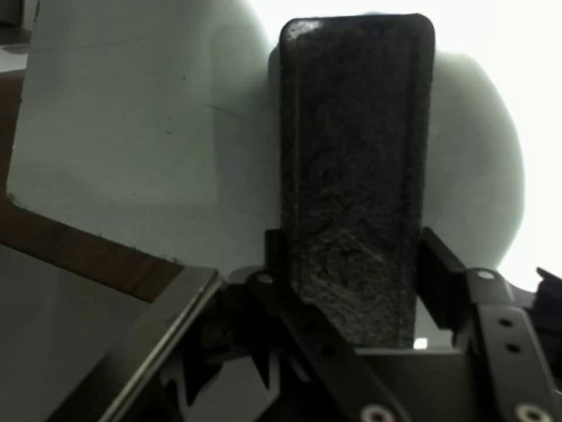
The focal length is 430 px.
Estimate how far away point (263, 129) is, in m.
0.174
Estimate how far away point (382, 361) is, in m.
0.092
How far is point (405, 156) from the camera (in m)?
0.145
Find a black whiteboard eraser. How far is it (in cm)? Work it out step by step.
Position in the image: (356, 118)
Edge pixels: (281, 181), (424, 181)
Span in the image = 424 - 281 = 143 px
True span ≈ 5.0 cm
Depth = focal length · true span / span in the image = 430 · 5.0 / 143 = 15.0 cm
